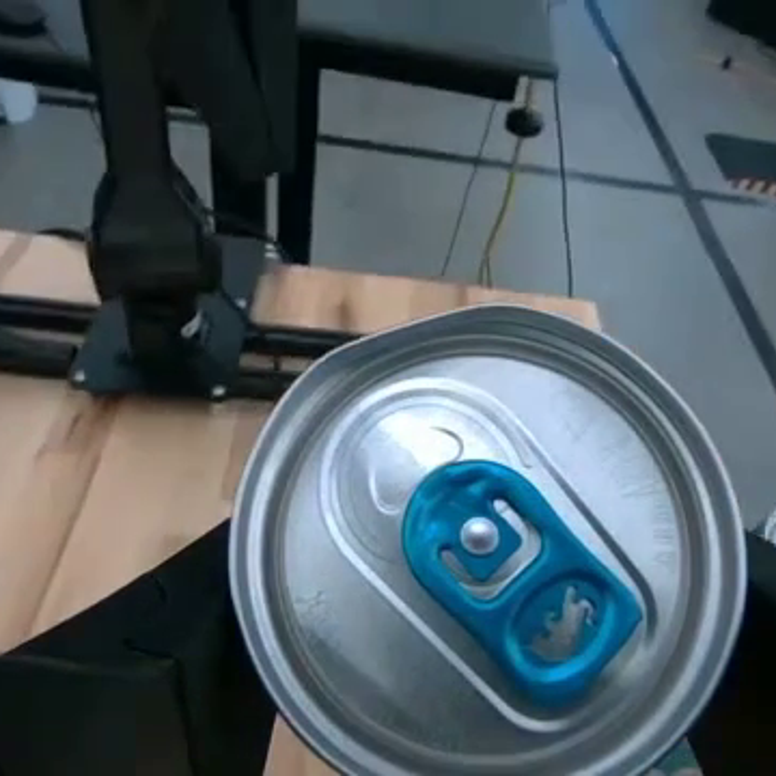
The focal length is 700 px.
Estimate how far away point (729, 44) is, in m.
3.835
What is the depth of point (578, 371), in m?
0.090
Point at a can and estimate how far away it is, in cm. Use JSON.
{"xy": [486, 464], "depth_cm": 8.3}
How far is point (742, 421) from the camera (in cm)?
184.2
